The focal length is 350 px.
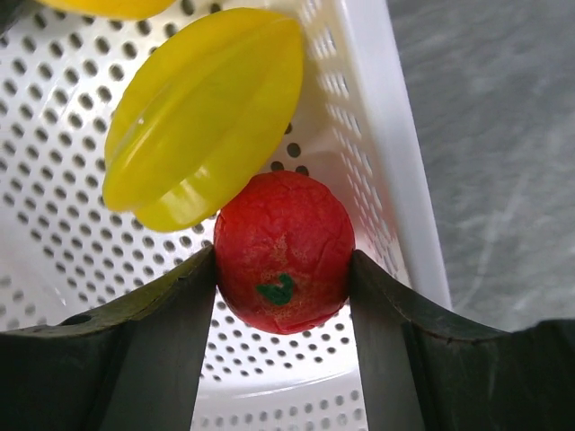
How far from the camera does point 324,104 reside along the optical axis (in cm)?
15.5

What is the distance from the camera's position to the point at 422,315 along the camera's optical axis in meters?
0.079

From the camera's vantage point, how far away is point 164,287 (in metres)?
0.099

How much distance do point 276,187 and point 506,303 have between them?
160 millimetres

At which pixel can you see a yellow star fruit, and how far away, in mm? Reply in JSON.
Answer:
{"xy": [202, 118], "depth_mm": 112}

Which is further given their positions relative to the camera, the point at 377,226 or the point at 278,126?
the point at 377,226

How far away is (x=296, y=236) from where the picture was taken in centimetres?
12.2

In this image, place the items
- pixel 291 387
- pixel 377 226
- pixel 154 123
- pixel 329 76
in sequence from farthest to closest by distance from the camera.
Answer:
pixel 291 387
pixel 377 226
pixel 329 76
pixel 154 123

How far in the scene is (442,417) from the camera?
0.059 meters

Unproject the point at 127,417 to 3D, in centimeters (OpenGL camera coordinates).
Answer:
(-3.5, -4.2, -7.2)

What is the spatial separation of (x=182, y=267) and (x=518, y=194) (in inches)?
6.32

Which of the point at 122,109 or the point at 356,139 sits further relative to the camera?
the point at 356,139

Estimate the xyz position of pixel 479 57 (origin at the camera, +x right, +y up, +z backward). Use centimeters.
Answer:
(7.8, 6.6, -14.8)

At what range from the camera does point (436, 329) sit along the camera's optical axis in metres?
0.068

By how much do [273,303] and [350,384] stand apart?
147mm

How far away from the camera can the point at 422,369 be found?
2.35 inches

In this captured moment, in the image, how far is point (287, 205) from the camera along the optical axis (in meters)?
0.126

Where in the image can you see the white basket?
(377, 91)

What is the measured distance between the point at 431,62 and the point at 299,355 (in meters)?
0.184

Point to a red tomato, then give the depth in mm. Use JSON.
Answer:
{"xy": [284, 251], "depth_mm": 121}
